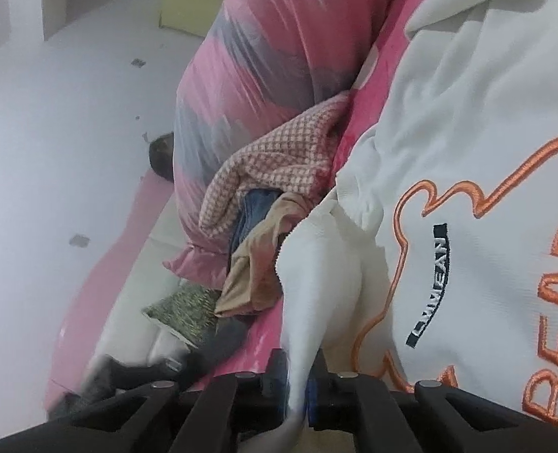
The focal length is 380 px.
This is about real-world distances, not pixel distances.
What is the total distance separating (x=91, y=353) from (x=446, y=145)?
4.241 ft

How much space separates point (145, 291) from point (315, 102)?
0.907 metres

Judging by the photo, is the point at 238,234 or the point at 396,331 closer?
the point at 396,331

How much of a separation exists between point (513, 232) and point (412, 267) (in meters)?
0.068

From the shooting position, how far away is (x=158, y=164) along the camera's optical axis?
56.39 inches

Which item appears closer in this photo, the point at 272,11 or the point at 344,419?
the point at 344,419

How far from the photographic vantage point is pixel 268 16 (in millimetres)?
570

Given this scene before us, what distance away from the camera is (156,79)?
1.926 metres

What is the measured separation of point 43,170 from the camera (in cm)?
148.6

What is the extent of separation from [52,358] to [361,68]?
50.24 inches

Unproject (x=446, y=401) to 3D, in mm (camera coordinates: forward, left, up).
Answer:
(74, -38, -39)

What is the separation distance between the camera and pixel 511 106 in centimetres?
12.8

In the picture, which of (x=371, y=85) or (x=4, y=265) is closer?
(x=371, y=85)

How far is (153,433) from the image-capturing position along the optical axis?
65mm

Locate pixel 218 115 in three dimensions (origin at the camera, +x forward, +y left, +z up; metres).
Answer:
(0.704, 0.117, 0.213)

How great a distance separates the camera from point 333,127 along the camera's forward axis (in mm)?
619

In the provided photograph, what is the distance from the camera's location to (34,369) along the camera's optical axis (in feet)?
3.505

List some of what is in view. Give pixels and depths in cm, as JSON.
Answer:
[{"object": "white sweatshirt", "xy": [529, 204], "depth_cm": 10.5}]
